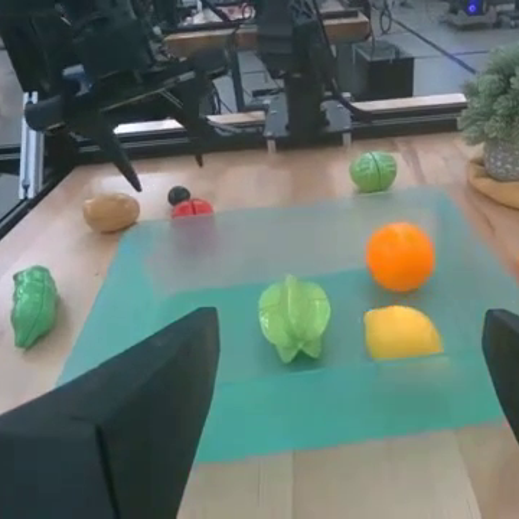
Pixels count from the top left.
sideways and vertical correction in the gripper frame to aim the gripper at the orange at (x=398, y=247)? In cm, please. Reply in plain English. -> In the gripper frame, pointing the fingers straight at the orange at (x=398, y=247) calls for a shift of 5.3cm right and 6.2cm down.
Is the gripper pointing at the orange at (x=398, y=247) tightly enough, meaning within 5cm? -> No
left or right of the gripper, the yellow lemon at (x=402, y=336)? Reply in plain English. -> Relative to the gripper, the yellow lemon at (x=402, y=336) is on the right.
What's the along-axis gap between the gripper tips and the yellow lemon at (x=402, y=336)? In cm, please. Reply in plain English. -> Along the tool axis, the yellow lemon at (x=402, y=336) sits beyond the tool tip by 16.0cm.
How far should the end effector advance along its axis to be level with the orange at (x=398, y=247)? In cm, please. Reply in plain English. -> The fingertips would draw even with the orange at (x=398, y=247) after a forward move of 23.8cm.
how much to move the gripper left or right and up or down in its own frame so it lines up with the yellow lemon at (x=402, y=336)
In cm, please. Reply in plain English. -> In the gripper's own frame, pointing the fingers straight at the yellow lemon at (x=402, y=336) calls for a shift of 4.5cm right and 9.3cm down.
